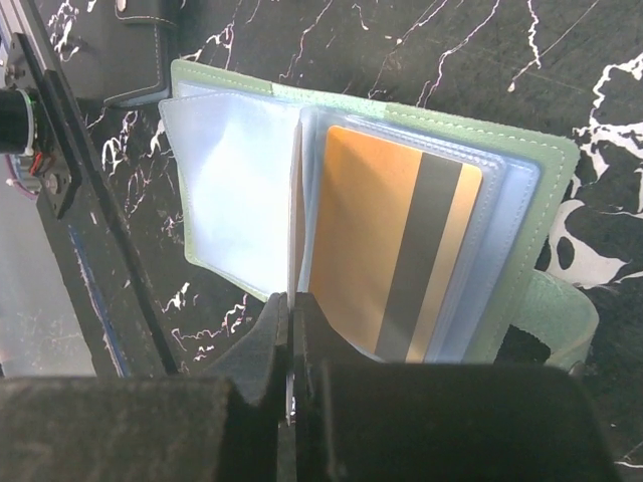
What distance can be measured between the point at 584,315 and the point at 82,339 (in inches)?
16.81

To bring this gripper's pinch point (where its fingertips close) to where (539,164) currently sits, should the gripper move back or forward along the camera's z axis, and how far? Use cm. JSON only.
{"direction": "back", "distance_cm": 2.1}

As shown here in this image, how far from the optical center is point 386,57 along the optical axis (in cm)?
17.3

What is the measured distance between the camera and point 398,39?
16.9 centimetres

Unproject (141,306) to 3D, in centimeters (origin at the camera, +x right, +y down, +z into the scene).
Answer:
(-14.2, 5.2, 33.4)

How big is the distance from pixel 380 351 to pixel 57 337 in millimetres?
441

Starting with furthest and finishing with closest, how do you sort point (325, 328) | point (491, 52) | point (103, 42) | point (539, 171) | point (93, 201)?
point (93, 201)
point (103, 42)
point (491, 52)
point (539, 171)
point (325, 328)

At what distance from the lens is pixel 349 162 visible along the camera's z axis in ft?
0.493

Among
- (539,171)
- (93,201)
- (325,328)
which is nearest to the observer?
(325,328)

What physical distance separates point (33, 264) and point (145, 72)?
1.165ft

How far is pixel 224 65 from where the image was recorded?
23.5 cm

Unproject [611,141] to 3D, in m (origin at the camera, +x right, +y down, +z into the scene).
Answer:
(0.084, -0.029, 0.130)

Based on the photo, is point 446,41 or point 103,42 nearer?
point 446,41

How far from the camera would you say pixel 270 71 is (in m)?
0.213

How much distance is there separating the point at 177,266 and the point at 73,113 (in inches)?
7.71

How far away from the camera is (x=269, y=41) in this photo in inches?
8.33

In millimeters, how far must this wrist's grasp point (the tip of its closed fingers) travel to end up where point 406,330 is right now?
43

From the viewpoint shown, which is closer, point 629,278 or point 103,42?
point 629,278

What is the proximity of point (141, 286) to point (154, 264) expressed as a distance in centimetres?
3.4

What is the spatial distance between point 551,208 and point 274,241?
0.357 ft

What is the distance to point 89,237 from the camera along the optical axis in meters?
0.382

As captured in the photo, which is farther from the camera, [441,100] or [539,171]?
[441,100]

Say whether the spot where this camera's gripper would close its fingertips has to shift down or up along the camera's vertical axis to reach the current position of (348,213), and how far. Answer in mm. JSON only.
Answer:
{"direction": "up", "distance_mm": 30}

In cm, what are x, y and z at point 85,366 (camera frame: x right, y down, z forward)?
(-23.4, 12.4, 41.7)

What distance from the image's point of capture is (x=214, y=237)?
0.703 feet

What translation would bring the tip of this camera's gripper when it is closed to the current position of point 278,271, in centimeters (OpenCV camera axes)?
(-1.0, -0.6, 5.1)

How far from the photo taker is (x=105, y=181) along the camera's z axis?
13.67 inches
